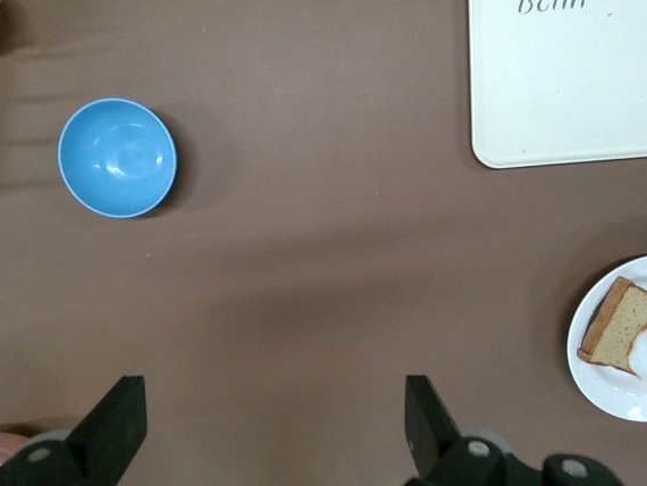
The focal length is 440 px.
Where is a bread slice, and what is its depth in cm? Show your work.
Position in the image: (630, 307)
Edge pixels: (603, 364), (643, 290)
Size in pixels = sqrt((643 - 603)^2 + (364 - 290)^2) = 84 px
True size ≈ 10.3 cm
Distance = focal length * true size / size in pixels = 440 * 10.3 / 84 = 54.0 cm
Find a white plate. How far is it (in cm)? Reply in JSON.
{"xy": [614, 390], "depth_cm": 56.3}
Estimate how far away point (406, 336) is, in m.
0.577
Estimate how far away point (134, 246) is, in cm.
56.5
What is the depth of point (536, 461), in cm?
60.0
